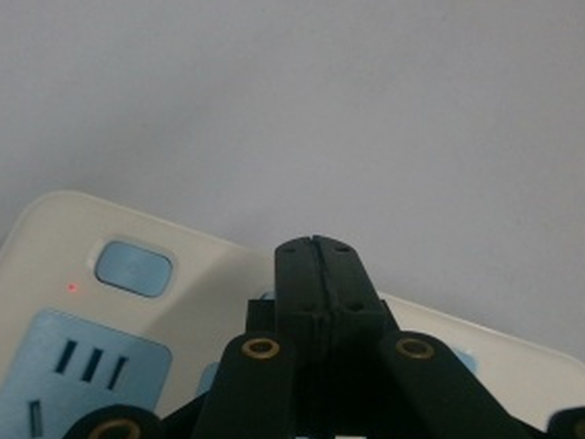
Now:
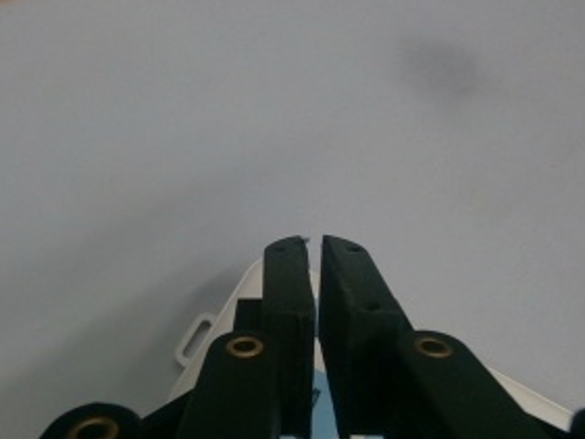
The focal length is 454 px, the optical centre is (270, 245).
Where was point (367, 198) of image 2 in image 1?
[212, 92]
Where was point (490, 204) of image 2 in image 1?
[367, 75]
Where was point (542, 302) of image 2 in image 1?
[434, 183]
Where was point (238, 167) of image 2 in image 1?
[35, 79]
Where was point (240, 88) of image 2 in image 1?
out of view
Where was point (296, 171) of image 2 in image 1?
[116, 72]
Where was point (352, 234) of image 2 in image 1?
[196, 140]
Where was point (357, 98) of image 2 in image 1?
out of view
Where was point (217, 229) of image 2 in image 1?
[15, 166]
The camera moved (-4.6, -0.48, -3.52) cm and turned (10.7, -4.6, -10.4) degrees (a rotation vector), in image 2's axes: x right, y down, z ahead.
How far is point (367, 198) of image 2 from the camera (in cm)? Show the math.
In image 1: (212, 92)
Lens distortion: small
Corrected for the turn = (212, 92) rotated by (-10.7, 4.6, 10.4) degrees = (270, 178)
Parallax in x = 270 − 367 = -97 px
Pixels from centre = 270 − 270 = 0 px
Depth = (focal length × move right − pixels from centre × move ahead) / parallax = (454 × (-4.6) − 0 × (-3.52)) / (-97) = (-2088.4 − 0) / (-97) = -2088.4 / (-97) = 21.5 cm
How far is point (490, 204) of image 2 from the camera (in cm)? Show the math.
In image 1: (367, 75)
Lens distortion: small
Corrected for the turn = (367, 75) rotated by (-10.7, 4.6, 10.4) degrees = (421, 186)
Parallax in x = 421 − 490 = -69 px
Pixels from centre = 421 − 270 = 151 px
Depth = (focal length × move right − pixels from centre × move ahead) / parallax = (454 × (-4.6) − 151 × (-3.52)) / (-69) = (-2088.4 − (-531.52)) / (-69) = -1556.88 / (-69) = 22.6 cm
